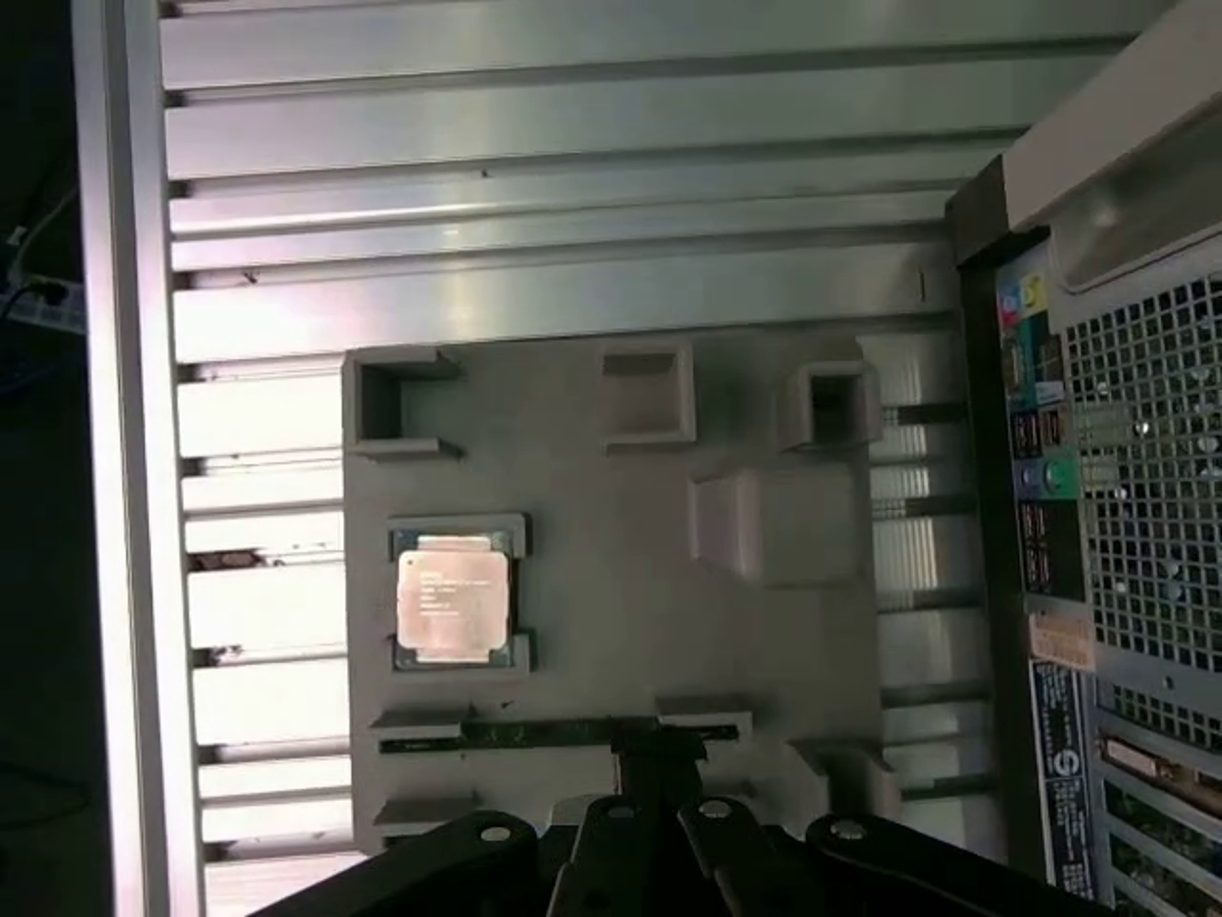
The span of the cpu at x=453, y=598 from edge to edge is 4 cm.
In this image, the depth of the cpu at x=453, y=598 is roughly 29 cm.
